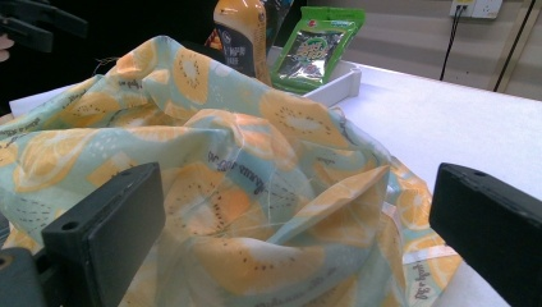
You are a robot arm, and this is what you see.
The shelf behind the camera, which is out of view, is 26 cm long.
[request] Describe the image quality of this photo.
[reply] The photo is somewhat grainy and soft, so the small print is hard to read.
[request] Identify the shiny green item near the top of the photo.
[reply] It is a green plastic packet, probably a food or snack package.
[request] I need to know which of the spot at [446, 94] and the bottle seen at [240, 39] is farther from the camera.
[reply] spot at [446, 94]
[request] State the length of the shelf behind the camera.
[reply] 26 cm
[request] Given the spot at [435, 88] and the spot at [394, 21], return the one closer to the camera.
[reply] spot at [435, 88]
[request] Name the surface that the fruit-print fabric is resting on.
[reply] A white tabletop.
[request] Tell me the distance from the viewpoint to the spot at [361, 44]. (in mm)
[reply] 1586
